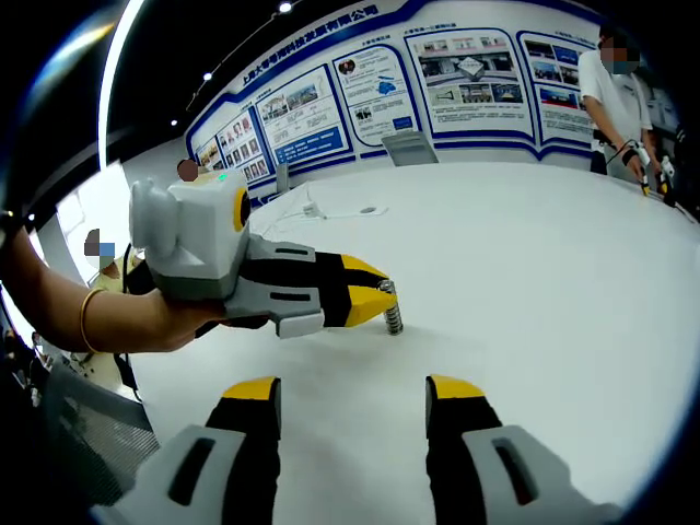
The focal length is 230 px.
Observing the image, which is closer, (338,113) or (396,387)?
(396,387)

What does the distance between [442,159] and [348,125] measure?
0.999m

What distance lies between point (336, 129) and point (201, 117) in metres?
2.785

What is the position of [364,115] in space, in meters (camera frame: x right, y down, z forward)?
(0.102, -1.513, 1.876)

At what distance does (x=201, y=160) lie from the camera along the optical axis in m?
3.335

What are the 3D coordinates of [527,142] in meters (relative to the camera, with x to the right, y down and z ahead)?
(1.484, -1.094, 1.317)

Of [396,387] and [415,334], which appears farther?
[415,334]

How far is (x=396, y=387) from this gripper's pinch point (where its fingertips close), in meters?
0.062

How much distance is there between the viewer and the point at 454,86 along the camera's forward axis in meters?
1.343

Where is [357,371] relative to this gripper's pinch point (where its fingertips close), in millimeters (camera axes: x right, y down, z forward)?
(-2, 28, 66)

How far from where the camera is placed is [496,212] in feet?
1.246

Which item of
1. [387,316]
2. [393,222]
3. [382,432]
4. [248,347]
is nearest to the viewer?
[382,432]

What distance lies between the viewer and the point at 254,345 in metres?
0.252

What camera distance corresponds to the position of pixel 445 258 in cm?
29.9

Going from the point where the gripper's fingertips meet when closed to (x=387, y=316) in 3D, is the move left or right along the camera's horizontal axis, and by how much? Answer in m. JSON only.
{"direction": "right", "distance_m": 0.027}

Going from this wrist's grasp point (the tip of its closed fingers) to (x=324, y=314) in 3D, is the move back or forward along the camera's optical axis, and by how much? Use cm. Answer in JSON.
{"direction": "forward", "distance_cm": 2.2}

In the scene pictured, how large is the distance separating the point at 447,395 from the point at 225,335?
0.300 m

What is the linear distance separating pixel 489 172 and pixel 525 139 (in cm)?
142.0

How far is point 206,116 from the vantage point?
2621 millimetres

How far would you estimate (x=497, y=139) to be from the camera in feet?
4.790

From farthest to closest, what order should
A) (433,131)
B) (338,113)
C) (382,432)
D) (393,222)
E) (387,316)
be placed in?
(338,113), (433,131), (393,222), (387,316), (382,432)

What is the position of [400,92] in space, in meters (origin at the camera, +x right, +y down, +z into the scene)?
(0.419, -1.603, 1.584)

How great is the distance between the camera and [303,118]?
2.149 meters

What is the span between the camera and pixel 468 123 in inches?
59.10

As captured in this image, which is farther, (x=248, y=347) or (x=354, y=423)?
(x=248, y=347)

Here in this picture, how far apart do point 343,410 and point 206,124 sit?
4.461 m

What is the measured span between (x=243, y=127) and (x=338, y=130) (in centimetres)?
157.6
